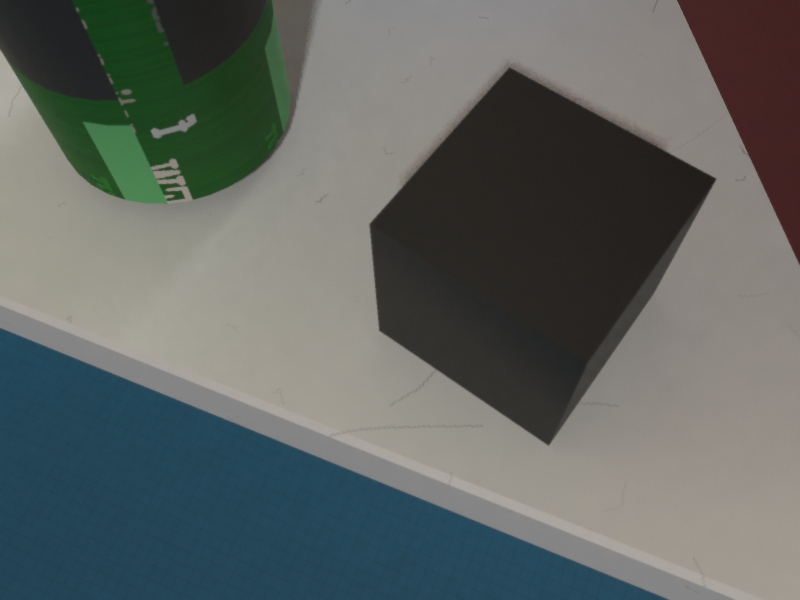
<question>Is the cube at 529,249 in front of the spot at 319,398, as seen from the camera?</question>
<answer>Yes.</answer>
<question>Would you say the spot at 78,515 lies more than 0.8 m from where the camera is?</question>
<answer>Yes.</answer>
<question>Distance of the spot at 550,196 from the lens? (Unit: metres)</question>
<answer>Maybe 0.18 m.</answer>
